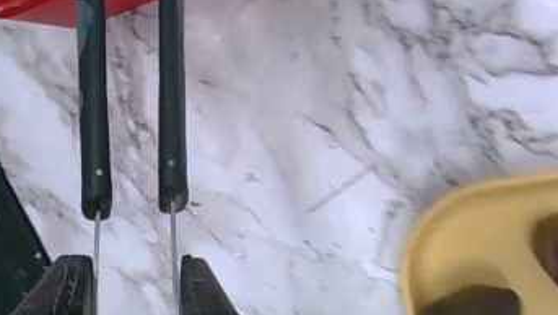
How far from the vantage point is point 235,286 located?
0.297m

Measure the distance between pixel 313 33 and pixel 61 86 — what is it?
11.8 centimetres

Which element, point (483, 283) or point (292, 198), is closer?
point (483, 283)

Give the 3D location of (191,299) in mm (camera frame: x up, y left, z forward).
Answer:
(-22, 14, 110)

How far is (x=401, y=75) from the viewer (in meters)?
0.271

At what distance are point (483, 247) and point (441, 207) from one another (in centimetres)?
2.3

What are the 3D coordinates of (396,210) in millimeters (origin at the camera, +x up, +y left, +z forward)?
(-20, -43, 276)

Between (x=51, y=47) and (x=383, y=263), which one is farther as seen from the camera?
(x=51, y=47)

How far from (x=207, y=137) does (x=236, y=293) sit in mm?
67

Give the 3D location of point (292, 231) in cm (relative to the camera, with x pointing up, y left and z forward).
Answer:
(-3.0, -0.4, 28.8)

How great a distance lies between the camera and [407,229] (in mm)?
275

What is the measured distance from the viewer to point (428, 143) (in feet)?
0.887

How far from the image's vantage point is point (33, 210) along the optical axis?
324mm

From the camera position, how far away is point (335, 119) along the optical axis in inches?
10.99

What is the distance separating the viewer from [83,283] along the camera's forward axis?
11.8 centimetres

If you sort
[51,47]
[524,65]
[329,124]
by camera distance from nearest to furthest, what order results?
1. [524,65]
2. [329,124]
3. [51,47]

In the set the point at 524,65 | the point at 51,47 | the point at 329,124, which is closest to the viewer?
the point at 524,65

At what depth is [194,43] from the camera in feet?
0.961

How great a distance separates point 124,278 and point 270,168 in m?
0.086

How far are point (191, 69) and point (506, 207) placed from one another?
0.432 ft

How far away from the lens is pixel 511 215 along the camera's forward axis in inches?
10.25

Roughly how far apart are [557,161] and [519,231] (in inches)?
1.06

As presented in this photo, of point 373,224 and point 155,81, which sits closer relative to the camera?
point 373,224
